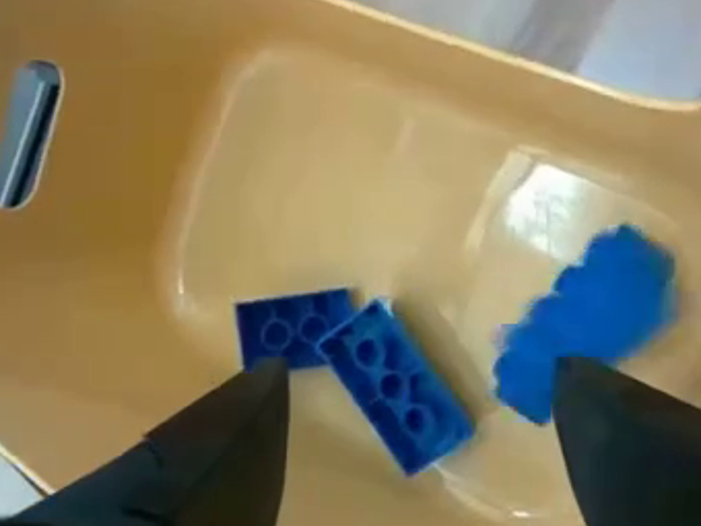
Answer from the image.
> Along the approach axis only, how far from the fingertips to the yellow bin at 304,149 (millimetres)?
210 mm forward.
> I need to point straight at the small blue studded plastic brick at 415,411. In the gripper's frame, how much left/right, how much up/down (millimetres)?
It's 12 mm right and 87 mm down in the gripper's frame.
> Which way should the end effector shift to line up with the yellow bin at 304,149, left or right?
Left, that's it.
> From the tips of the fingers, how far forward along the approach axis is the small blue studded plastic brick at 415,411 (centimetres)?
Approx. 13.5 cm.
